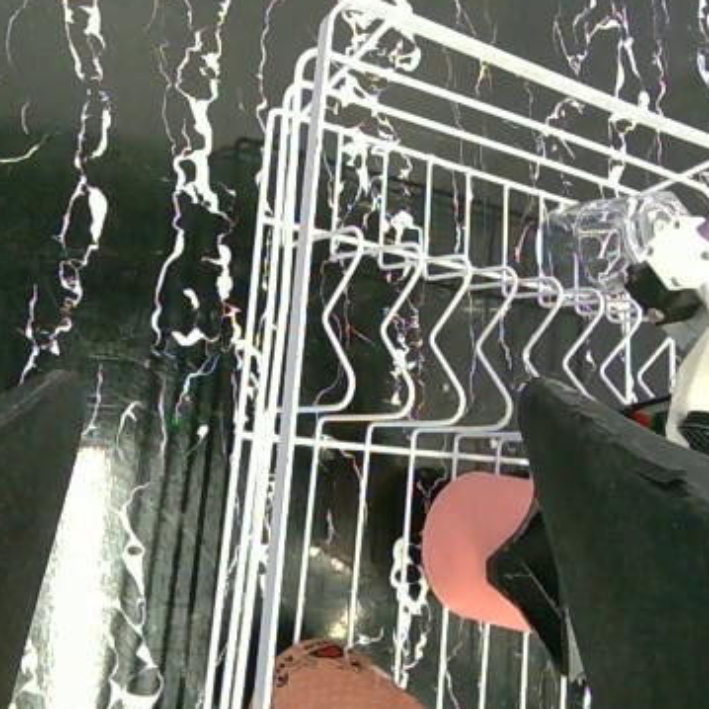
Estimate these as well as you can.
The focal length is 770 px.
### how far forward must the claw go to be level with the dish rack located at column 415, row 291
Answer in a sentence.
The axial distance from the jaws to the dish rack located at column 415, row 291 is 22.3 cm.

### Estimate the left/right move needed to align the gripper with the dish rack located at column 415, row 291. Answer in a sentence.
The TCP must translate sideways to align with the dish rack located at column 415, row 291, by 6.3 cm to the right.

